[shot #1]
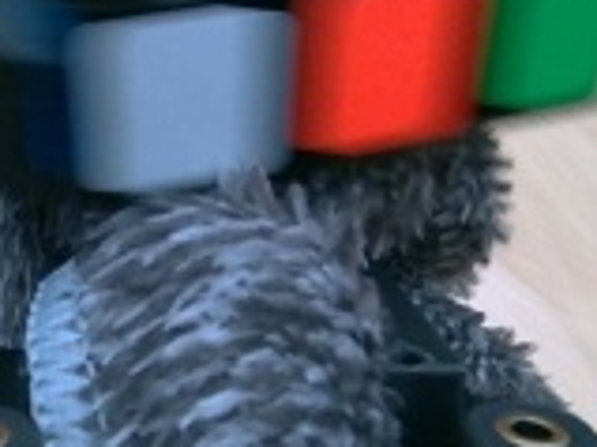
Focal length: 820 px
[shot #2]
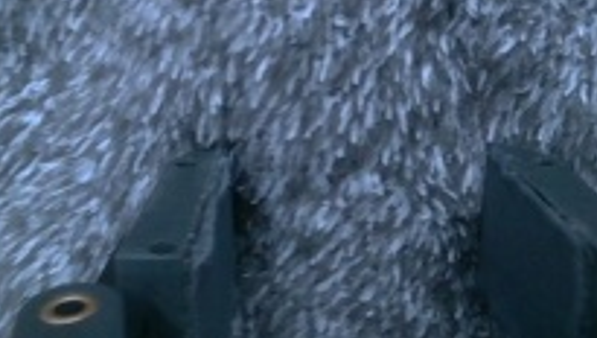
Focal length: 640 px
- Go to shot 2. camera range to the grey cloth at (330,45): 4.5 inches
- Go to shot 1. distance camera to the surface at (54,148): 2.7 inches
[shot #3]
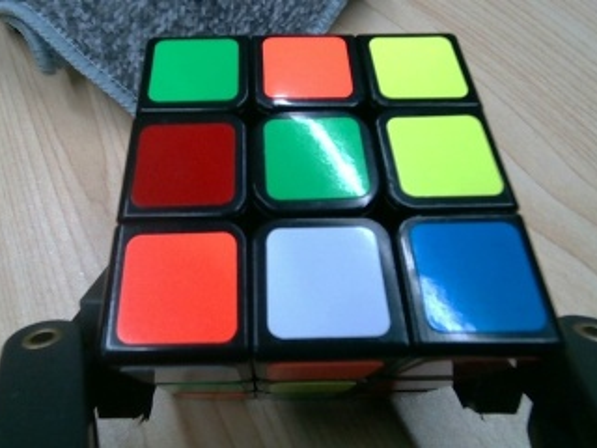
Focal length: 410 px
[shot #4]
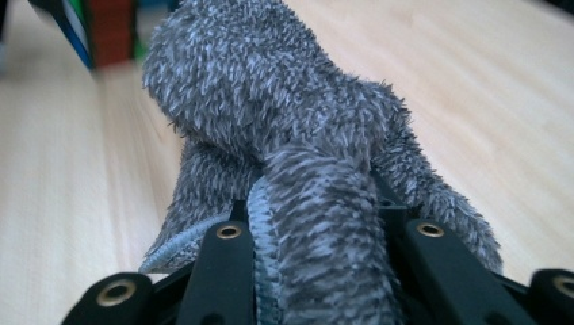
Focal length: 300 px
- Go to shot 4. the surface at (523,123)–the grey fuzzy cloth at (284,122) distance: 9.7 inches
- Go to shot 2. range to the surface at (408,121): 4.3 inches
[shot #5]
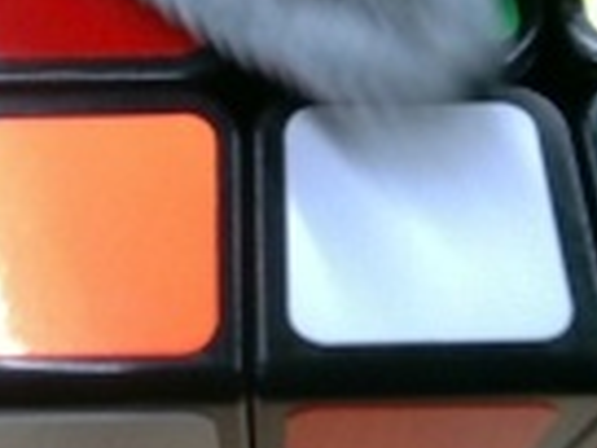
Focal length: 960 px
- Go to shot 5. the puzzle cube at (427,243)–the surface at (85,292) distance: 0.9 inches
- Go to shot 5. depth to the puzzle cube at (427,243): 2.6 inches
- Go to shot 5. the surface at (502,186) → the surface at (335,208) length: 0.5 inches
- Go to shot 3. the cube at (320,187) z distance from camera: 2.7 inches
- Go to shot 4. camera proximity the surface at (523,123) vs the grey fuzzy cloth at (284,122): the grey fuzzy cloth at (284,122)
